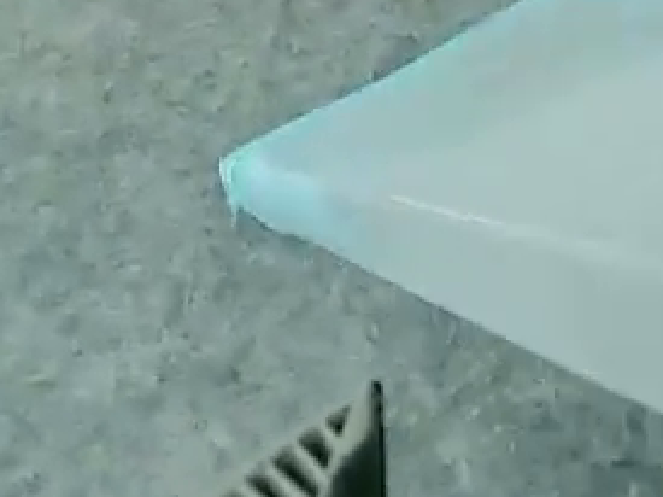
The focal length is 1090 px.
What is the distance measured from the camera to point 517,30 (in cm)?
32.1

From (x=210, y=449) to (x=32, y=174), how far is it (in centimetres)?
11.8

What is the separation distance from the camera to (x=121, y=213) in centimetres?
33.4

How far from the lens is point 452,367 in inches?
10.82

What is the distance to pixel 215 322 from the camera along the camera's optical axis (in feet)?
0.994

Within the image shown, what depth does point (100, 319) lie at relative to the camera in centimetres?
31.4

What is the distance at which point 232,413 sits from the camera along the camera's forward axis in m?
0.285

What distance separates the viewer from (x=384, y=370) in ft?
0.917

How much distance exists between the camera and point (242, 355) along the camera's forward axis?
0.294 metres

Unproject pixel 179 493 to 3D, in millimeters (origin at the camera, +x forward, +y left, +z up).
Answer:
(277, 36, -60)

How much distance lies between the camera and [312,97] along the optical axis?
13.44 inches

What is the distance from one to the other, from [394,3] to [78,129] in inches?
4.23

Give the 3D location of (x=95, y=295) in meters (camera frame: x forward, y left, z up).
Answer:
(0.319, 0.065, -0.013)

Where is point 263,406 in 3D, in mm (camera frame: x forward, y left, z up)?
(284, 17, -40)
